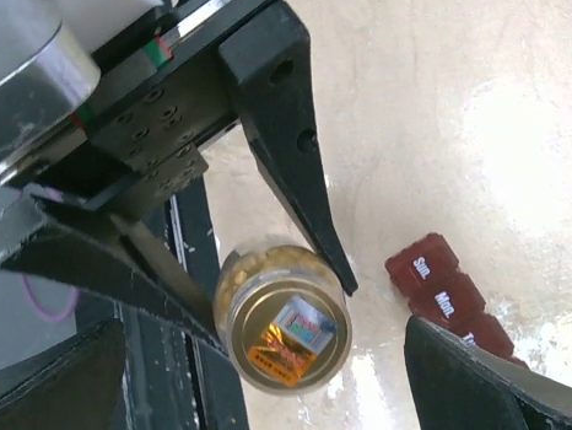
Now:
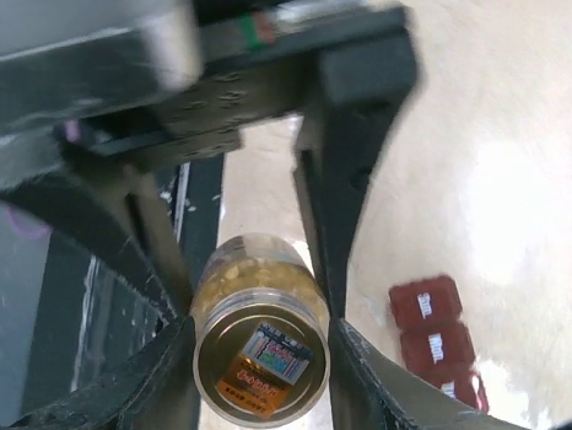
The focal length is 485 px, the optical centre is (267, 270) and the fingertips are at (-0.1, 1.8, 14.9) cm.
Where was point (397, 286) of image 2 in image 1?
[390, 258]
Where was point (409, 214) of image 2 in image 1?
[385, 188]
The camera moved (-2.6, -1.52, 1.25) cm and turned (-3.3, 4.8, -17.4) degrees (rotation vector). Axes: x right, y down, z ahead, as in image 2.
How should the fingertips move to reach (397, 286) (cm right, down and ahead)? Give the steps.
Match in image 1: (390, 258)
Lens distortion: small
Without the rotation = (390, 258) rotated by (3.3, -4.8, 17.4) degrees = (350, 262)
Shift in x = 350 - 397 = -47 px
Pixels from centre = 350 - 267 = 83 px
Depth = (focal length × move right - pixels from centre × move ahead) / shift = (485 × (-2.6) - 83 × 1.25) / (-47) = (-1261 - 103.75) / (-47) = -1364.75 / (-47) = 29.0 cm
Right of the camera = (x - centre x) × depth / focal length = (397 - 267) × 29.0 / 485 = 7.8 cm
Down from the camera = (y - centre y) × depth / focal length = (286 - 270) × 29.0 / 485 = 1.0 cm
Offset = (right, down, depth) - fingertips = (7.8, 1.0, 29.0) - (-0.1, 1.8, 14.9) = (7.9, -0.8, 14.1) cm
If I closed now, would that point be between the fingertips? no
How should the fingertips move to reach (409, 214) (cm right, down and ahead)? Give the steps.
Match in image 1: (385, 188)
Lens distortion: small
Without the rotation = (385, 188) rotated by (3.3, -4.8, 17.4) degrees = (367, 194)
Shift in x = 367 - 409 = -42 px
Pixels from centre = 367 - 267 = 100 px
Depth = (focal length × move right - pixels from centre × move ahead) / shift = (485 × (-2.6) - 100 × 1.25) / (-42) = (-1261 - 125) / (-42) = -1386 / (-42) = 33.0 cm
Right of the camera = (x - centre x) × depth / focal length = (409 - 267) × 33.0 / 485 = 9.7 cm
Down from the camera = (y - centre y) × depth / focal length = (214 - 270) × 33.0 / 485 = -3.8 cm
Offset = (right, down, depth) - fingertips = (9.7, -3.8, 33.0) - (-0.1, 1.8, 14.9) = (9.8, -5.6, 18.1) cm
If I closed now, would that point be between the fingertips? no
